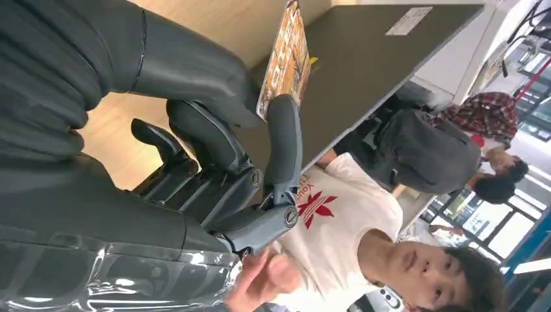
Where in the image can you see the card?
(287, 57)

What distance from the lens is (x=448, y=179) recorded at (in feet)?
5.68

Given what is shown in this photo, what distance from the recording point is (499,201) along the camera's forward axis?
1.79 metres
